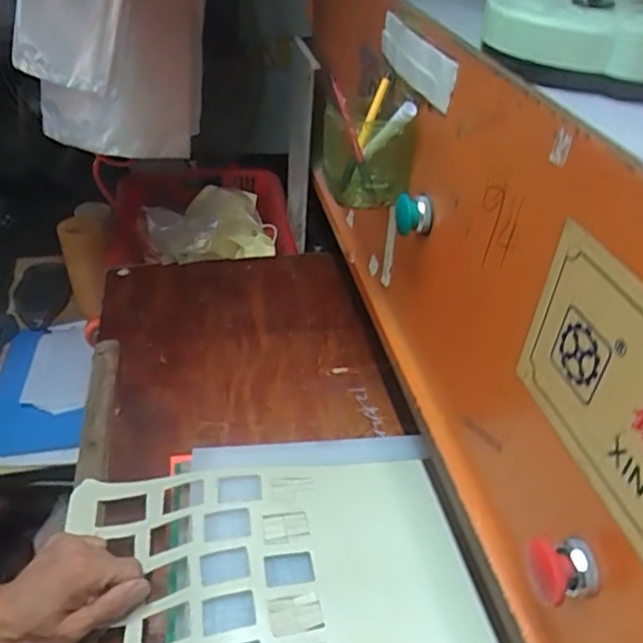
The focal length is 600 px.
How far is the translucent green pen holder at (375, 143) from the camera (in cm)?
60.1
